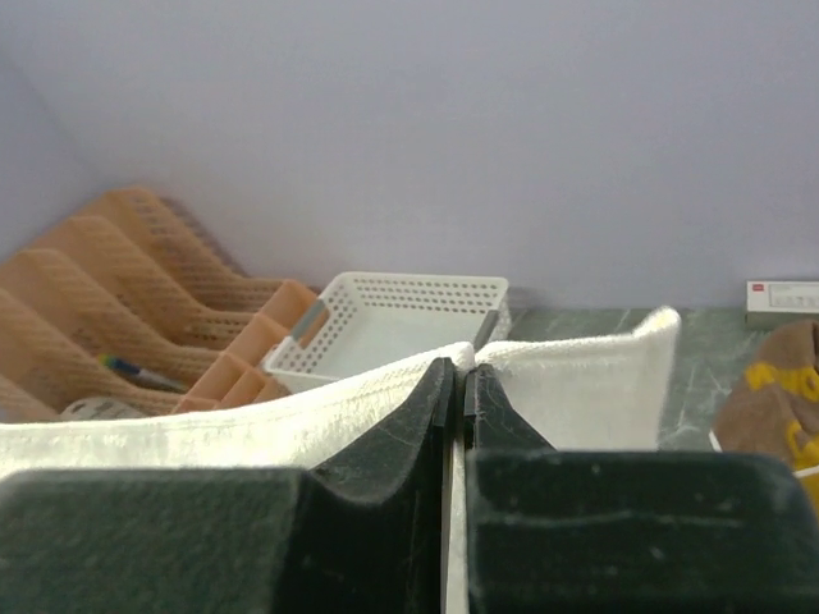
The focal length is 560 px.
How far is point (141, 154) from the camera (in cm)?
83.8
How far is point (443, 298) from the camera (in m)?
0.82
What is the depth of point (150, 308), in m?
0.87
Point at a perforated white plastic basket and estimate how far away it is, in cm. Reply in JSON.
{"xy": [399, 314], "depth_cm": 87.5}
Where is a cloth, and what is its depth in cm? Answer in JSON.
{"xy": [818, 409], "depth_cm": 55.7}
